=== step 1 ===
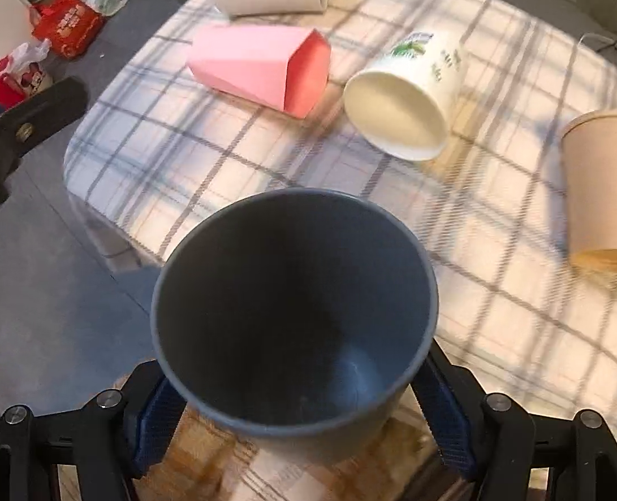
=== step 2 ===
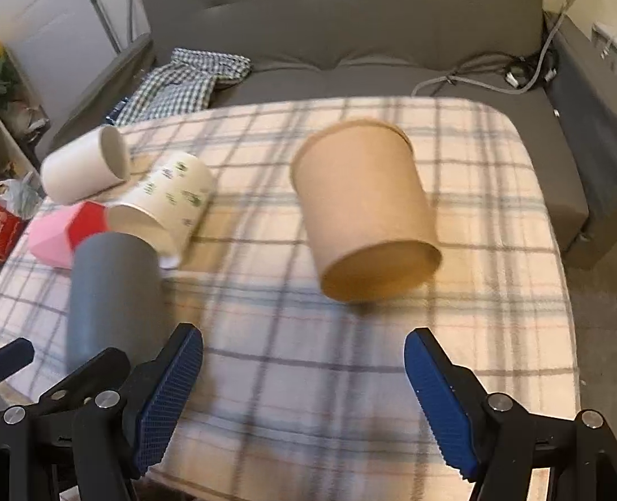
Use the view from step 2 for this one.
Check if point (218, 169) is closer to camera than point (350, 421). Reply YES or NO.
NO
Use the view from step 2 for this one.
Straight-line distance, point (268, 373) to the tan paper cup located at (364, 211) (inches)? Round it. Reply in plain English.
I get 5 inches.
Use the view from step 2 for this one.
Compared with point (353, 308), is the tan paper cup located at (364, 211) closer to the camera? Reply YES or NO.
YES
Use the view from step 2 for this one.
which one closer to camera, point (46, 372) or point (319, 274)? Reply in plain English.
The closer one is point (319, 274).
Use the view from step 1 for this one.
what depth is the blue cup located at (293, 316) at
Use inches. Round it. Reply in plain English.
Close to 6 inches.
